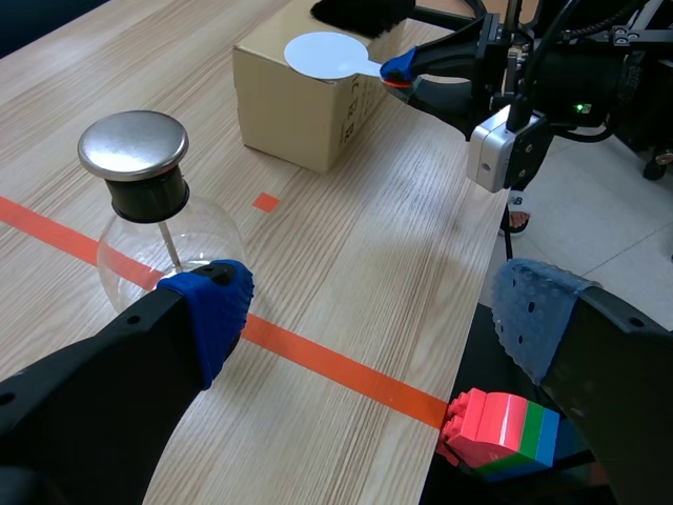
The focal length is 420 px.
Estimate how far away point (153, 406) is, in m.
0.086
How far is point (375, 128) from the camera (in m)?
0.446
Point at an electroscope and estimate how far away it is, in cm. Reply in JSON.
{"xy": [159, 225], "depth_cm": 22.0}
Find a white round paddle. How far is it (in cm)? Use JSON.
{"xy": [327, 52], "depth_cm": 34.2}
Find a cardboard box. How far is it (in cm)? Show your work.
Location: (301, 109)
Opposite edges: (250, 33), (341, 150)
Size in the image = sqrt((341 - 250)**2 + (150 - 33)**2) = 148 px
Physical size ~ 12.8 cm
Distance = focal length * physical size / size in the image = 420 * 12.8 / 148 = 36.3 cm
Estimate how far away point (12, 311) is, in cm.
29.9
